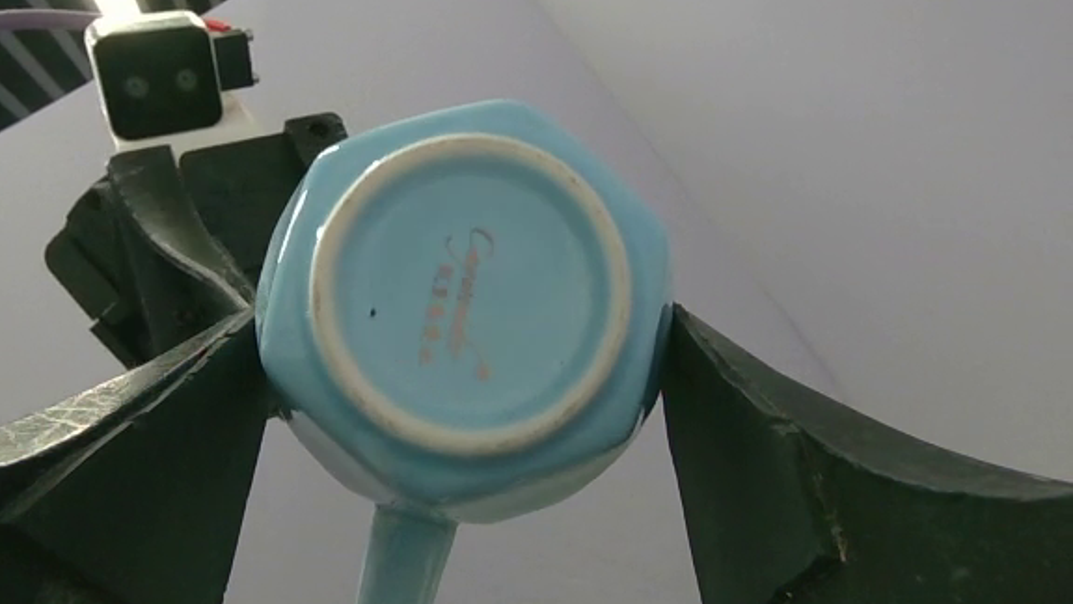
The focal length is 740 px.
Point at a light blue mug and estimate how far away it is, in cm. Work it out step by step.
Pixel: (466, 286)
Opposite edges: (287, 210), (566, 495)
Span in pixels = sqrt((566 - 287)**2 + (495 - 210)**2) = 399 px
True span ~ 6.2 cm
Distance = focal length * true span / span in pixels = 740 * 6.2 / 399 = 11.5 cm
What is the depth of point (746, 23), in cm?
63.3
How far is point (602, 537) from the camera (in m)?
0.748
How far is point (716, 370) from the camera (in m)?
0.112
